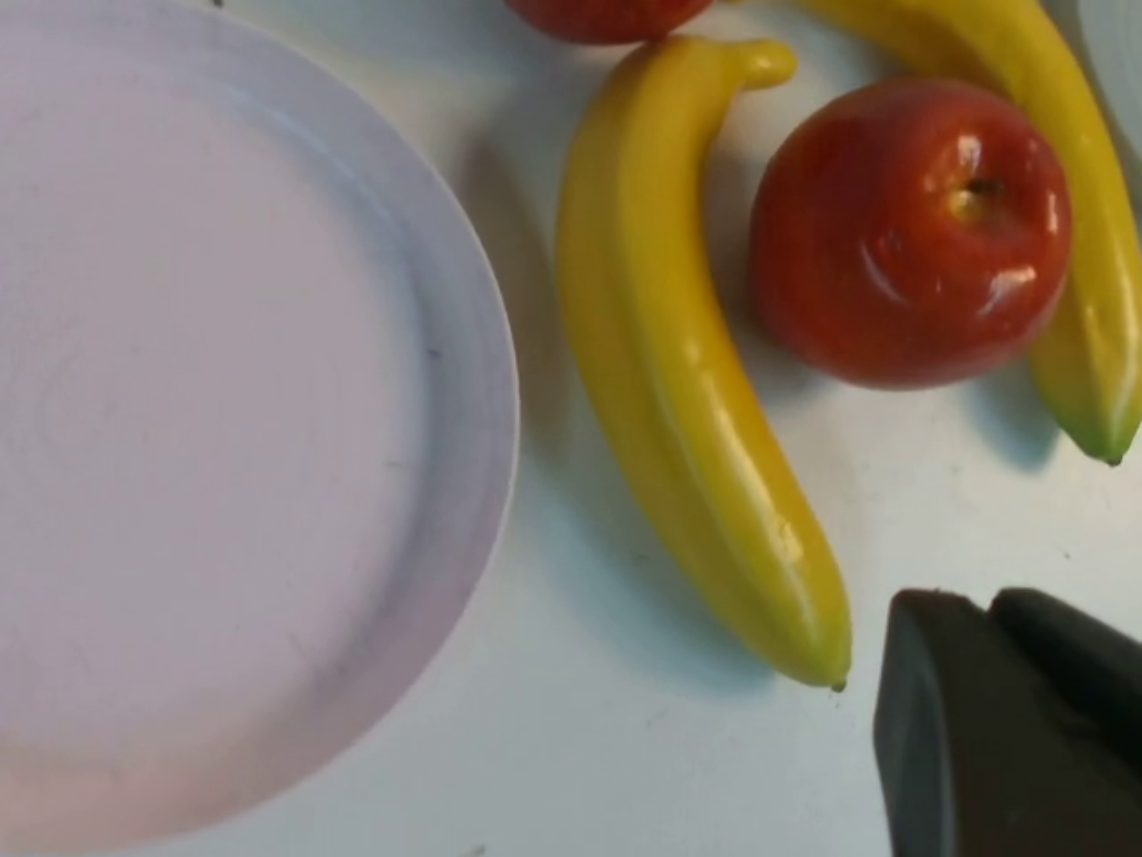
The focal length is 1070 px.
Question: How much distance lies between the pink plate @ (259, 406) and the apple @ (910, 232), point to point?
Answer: 15.9 cm

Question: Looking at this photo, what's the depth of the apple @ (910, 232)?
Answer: 24.9 cm

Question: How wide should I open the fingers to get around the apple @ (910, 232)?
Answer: 7.6 cm

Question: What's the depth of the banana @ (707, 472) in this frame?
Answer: 25.2 cm

